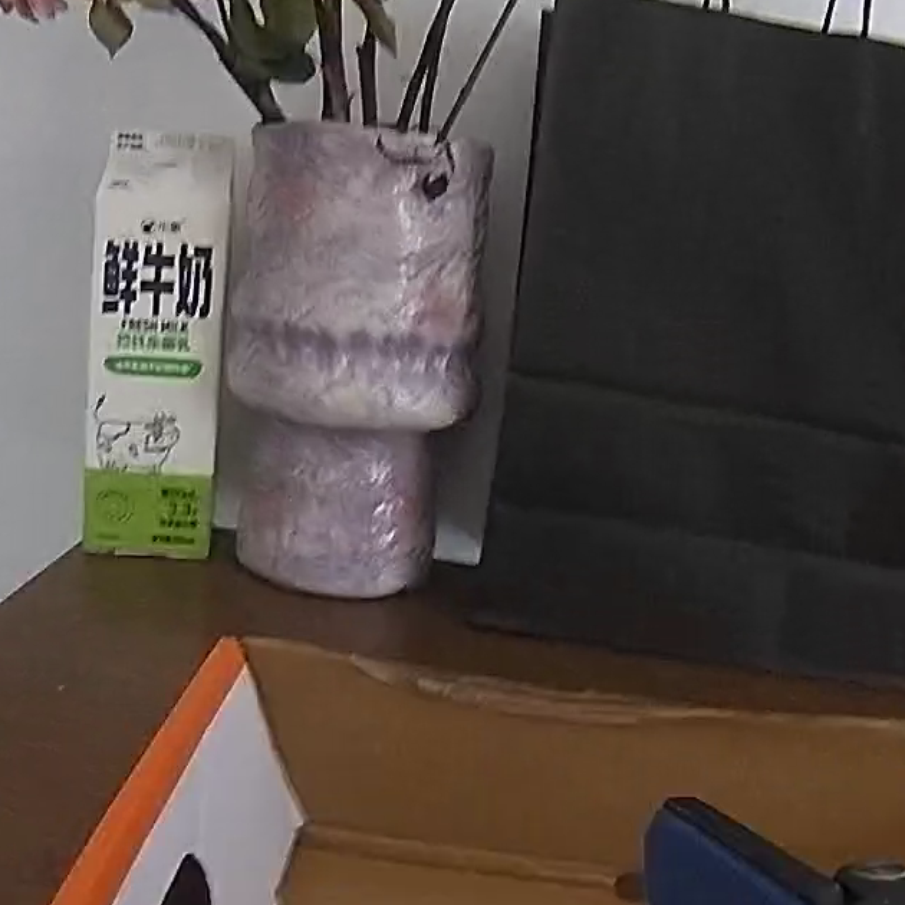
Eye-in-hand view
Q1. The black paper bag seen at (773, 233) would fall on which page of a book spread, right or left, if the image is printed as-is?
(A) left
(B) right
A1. (B)

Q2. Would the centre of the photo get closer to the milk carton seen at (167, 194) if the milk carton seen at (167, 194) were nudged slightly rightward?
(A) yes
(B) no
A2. (A)

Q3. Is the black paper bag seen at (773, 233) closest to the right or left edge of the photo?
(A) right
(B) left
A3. (A)

